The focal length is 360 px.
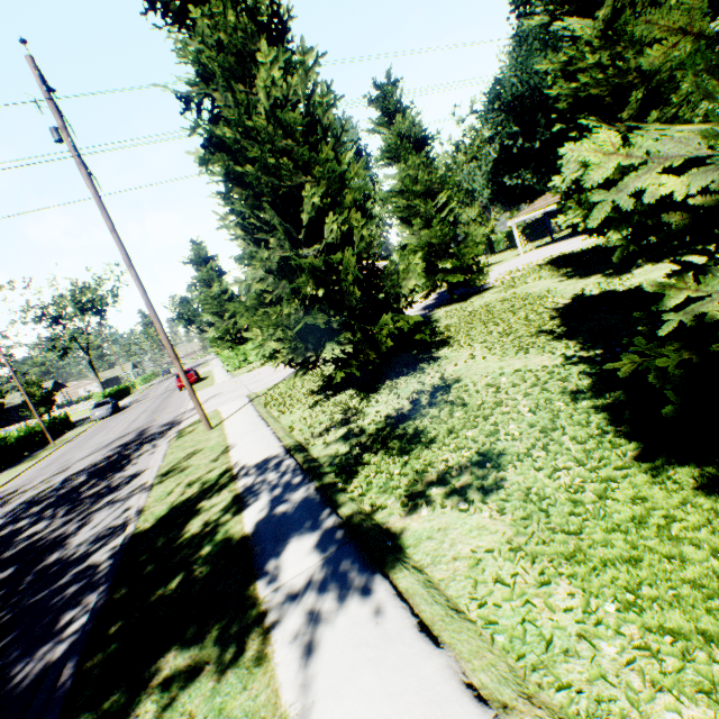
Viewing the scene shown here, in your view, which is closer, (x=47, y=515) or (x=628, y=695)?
(x=628, y=695)

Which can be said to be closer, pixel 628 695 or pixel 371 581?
pixel 628 695

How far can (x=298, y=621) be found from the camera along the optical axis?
131 inches

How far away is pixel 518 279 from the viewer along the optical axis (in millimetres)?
20484

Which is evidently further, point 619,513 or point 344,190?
point 344,190

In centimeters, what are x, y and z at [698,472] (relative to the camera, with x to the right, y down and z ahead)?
(314, 105, 334)

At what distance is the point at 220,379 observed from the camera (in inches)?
1118

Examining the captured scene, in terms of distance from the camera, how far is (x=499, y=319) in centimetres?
1240

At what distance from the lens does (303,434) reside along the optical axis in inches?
340

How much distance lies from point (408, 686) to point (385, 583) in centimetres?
93

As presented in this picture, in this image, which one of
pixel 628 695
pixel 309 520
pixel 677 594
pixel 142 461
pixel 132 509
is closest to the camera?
pixel 628 695

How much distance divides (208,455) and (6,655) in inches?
199

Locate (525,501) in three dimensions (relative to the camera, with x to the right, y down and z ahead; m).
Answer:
(1.76, 1.51, 3.83)

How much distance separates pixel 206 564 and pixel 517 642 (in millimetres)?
3893

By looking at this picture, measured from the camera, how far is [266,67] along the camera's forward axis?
7652 millimetres

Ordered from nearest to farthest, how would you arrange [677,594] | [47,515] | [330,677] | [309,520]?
[677,594]
[330,677]
[309,520]
[47,515]

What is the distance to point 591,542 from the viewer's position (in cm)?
303

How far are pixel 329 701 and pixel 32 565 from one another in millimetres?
7925

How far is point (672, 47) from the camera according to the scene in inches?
60.2

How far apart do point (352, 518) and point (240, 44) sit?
10.5 metres

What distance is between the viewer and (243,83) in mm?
8773

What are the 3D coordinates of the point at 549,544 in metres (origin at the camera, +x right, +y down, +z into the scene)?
(1.70, 1.65, 3.21)

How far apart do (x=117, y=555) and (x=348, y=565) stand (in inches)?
180
